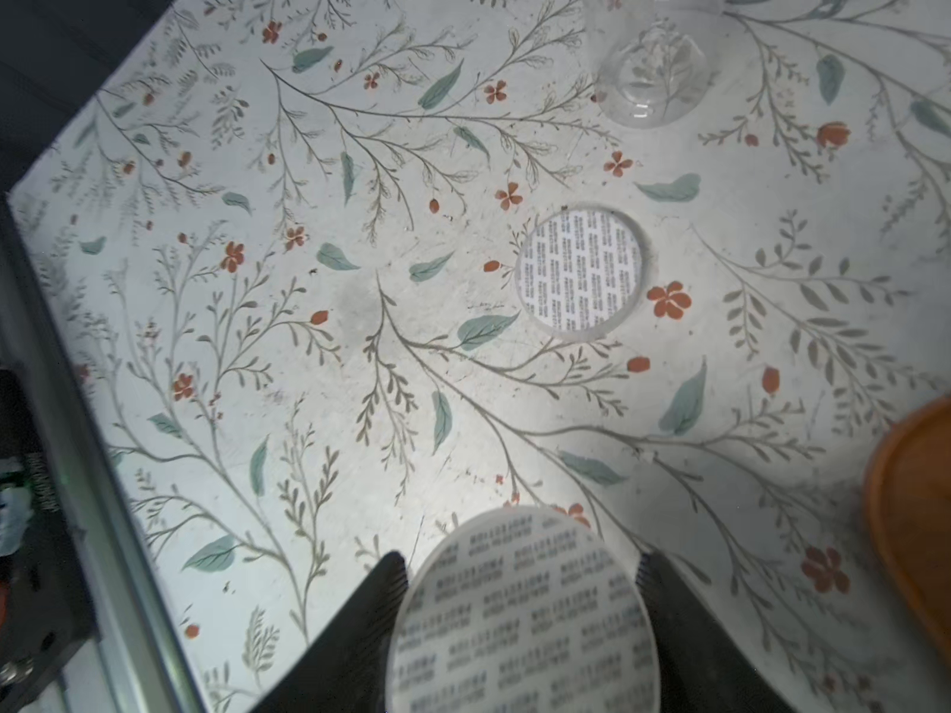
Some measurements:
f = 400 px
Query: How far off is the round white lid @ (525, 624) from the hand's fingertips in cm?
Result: 1.7 cm
